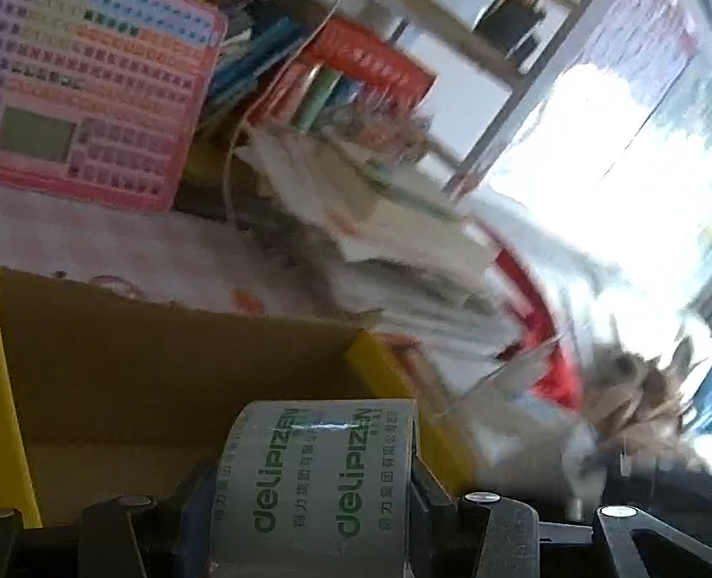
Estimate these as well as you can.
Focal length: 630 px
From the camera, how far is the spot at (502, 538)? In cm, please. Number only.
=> 8.8
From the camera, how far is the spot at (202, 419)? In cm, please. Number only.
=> 36.7
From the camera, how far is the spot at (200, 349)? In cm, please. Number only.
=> 32.3
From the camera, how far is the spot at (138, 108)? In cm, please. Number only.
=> 55.1
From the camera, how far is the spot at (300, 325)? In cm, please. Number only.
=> 35.4
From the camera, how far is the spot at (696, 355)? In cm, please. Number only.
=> 233.4
